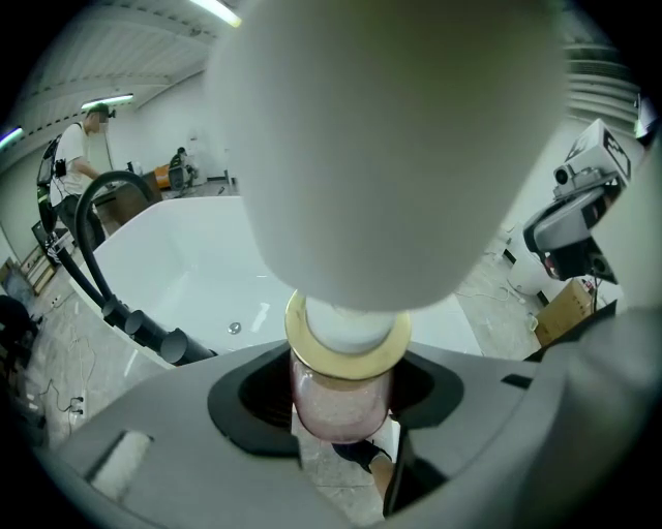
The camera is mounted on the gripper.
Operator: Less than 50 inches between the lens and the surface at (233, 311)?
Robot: yes
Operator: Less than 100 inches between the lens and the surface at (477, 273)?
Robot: yes
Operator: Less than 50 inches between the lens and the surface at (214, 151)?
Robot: no
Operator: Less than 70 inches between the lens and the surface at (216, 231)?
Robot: yes
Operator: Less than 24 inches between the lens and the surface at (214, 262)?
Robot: no
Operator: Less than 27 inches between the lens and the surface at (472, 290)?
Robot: no
